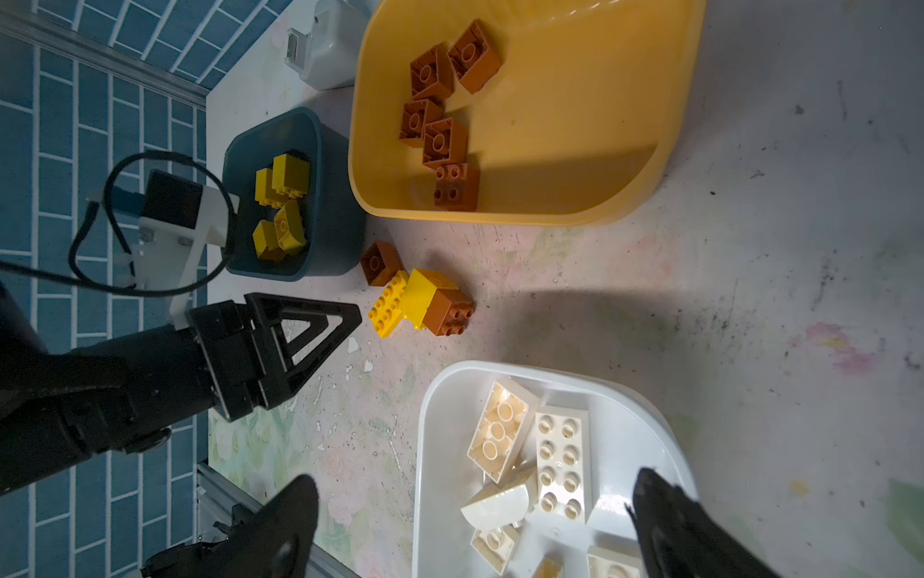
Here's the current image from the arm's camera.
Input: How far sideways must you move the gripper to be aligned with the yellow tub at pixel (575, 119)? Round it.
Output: From here, 0.08 metres to the right.
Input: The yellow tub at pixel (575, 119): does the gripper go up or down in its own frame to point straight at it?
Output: In the end effector's frame, pointing straight at the yellow tub at pixel (575, 119) requires the gripper to move up.
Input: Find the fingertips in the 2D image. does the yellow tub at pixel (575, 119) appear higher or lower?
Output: The yellow tub at pixel (575, 119) is higher in the 2D image.
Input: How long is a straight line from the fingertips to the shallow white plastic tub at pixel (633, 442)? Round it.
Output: Estimated at 0.16 metres.
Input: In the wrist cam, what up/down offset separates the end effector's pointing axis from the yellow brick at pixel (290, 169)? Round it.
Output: Move 0.04 metres up.
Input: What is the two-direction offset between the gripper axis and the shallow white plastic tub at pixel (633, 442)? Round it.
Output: You'd move 0.11 metres to the right and 0.08 metres down.
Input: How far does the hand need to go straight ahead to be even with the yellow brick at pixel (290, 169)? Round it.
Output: About 0.38 metres along the axis.
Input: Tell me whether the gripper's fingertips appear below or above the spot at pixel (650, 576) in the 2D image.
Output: In the 2D image, the gripper's fingertips are above the spot at pixel (650, 576).
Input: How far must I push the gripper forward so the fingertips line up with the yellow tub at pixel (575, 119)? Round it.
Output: 0.20 metres.
